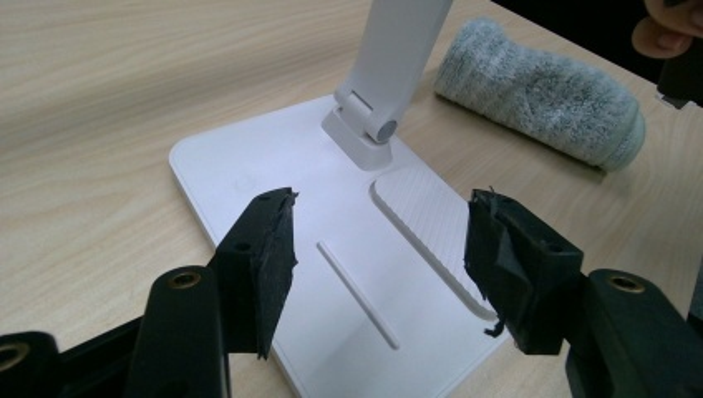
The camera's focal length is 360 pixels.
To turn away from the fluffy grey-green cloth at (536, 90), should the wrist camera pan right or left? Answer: Left.
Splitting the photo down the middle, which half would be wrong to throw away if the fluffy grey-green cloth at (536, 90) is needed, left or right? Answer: Right.
